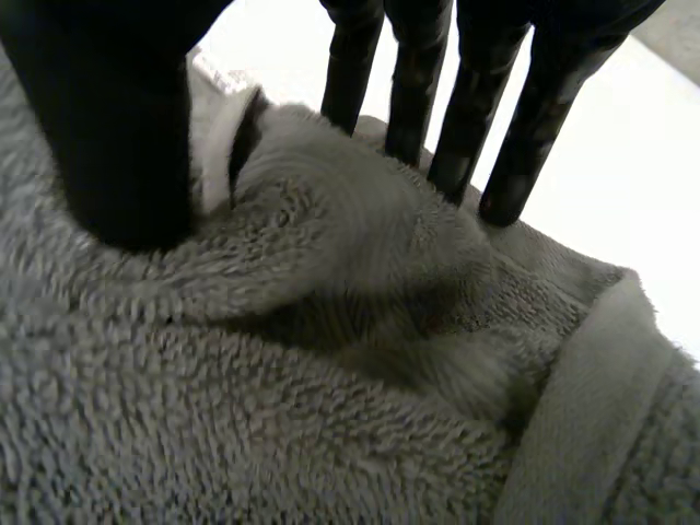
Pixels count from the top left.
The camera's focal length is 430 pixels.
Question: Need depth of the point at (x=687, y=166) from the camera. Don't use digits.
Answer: three hundred sixty-nine millimetres

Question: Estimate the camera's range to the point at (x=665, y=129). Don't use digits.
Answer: four hundred twelve millimetres

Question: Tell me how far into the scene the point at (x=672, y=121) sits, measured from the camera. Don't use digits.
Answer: four hundred thirty millimetres

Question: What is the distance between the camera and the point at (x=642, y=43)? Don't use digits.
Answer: five hundred eighty-three millimetres

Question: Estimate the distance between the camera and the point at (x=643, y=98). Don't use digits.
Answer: four hundred forty-nine millimetres

